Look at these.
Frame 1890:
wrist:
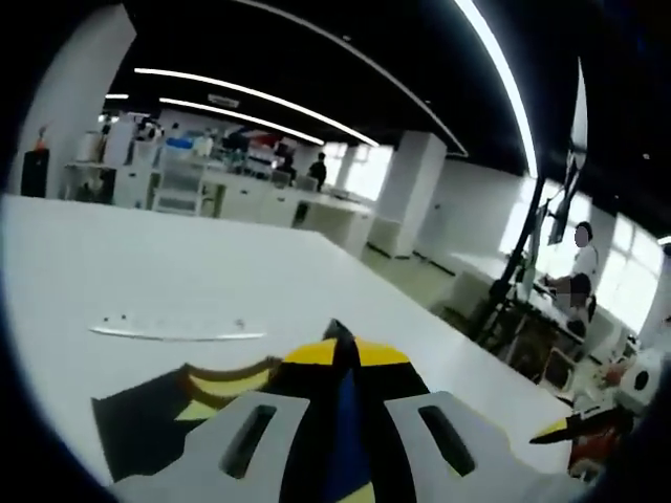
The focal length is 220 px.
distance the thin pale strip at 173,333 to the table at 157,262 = 0.2 meters
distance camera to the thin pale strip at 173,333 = 0.2 meters
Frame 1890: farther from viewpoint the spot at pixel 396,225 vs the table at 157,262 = The spot at pixel 396,225
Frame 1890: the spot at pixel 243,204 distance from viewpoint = 2.0 meters
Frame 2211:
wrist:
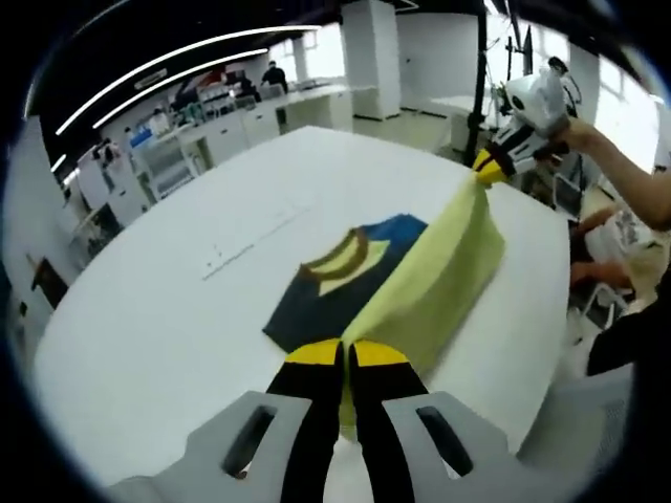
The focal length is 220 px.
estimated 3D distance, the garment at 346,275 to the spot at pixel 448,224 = 0.2 meters
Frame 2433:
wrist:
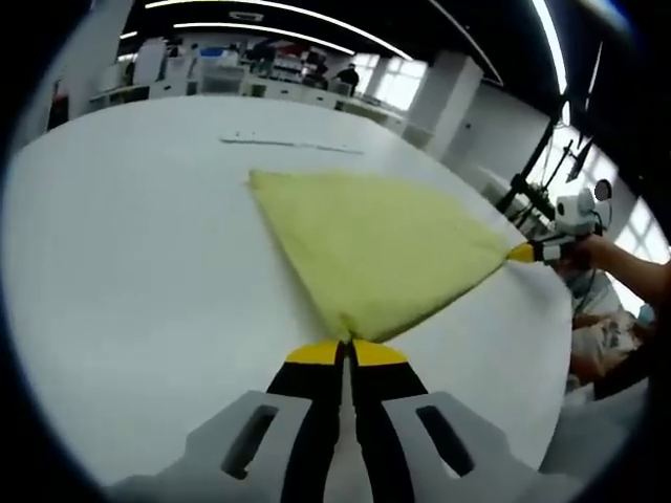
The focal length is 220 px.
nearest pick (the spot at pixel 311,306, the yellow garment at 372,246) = The spot at pixel 311,306
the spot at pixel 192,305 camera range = 0.1 meters
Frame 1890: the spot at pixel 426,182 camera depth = 4.0 meters
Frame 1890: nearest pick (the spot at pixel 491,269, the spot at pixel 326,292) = The spot at pixel 326,292
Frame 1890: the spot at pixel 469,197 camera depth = 4.1 meters
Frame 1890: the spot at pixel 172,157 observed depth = 1.5 meters
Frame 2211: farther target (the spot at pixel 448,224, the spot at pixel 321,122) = The spot at pixel 321,122
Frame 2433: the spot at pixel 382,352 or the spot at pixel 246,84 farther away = The spot at pixel 246,84
